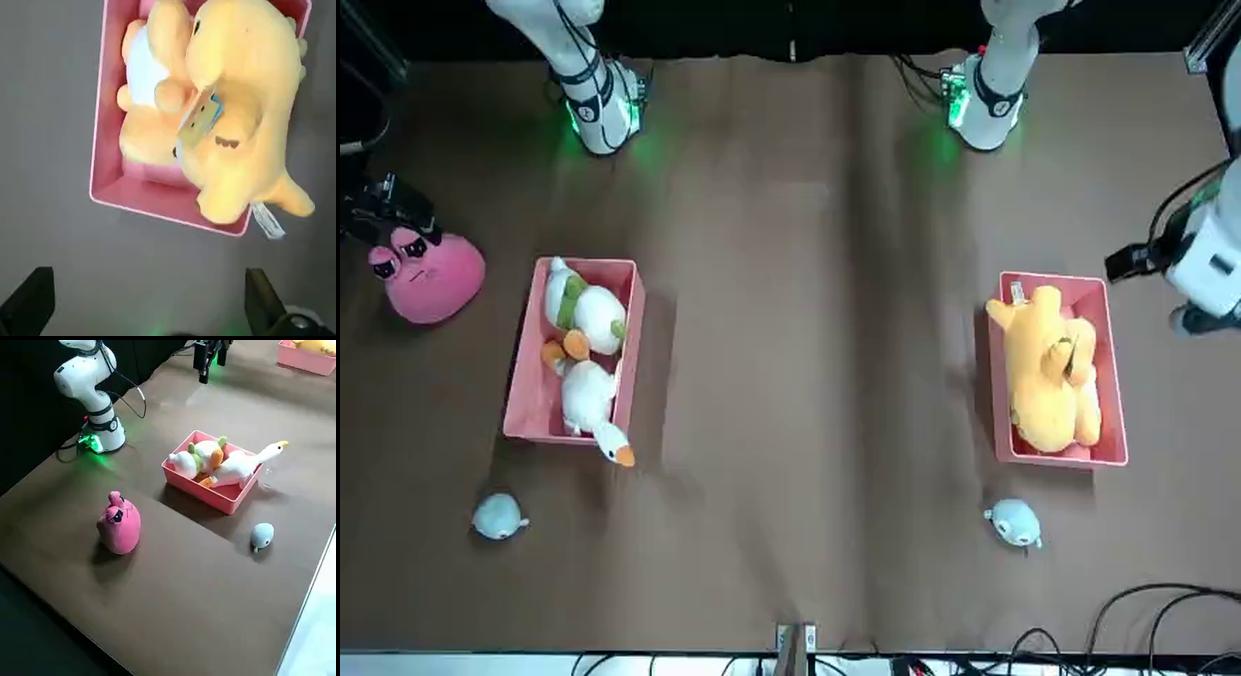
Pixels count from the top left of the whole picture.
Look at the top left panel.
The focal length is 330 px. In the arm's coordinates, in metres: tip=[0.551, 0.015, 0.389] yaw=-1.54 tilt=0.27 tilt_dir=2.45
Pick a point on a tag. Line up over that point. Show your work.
Tag: pixel (200, 121)
Where the gripper would land: (197, 156)
Offset right in the picture ≈ 0.002 m
Offset up in the picture ≈ 0.037 m
Picture right, in the arm's axes = (cos(yaw), sin(yaw)) = (cos(-1.54), sin(-1.54)) = (0.031, -1.000)
Picture up, in the arm's axes = (-sin(yaw), cos(yaw)) = (1.000, 0.031)
Move = offset right * picture right + offset up * picture up = 0.002 * (0.031, -1.000) + 0.037 * (1.000, 0.031) = (0.037, -0.001) m
New position = tip + move = (0.551, 0.015) + (0.037, -0.001) = (0.588, 0.014) m
Length of the move = sqrt(0.037^2 + (-0.001)^2) = 0.037 m
Lined up before moving (within 0.02 m)? 0.037 >= 0.02, so no
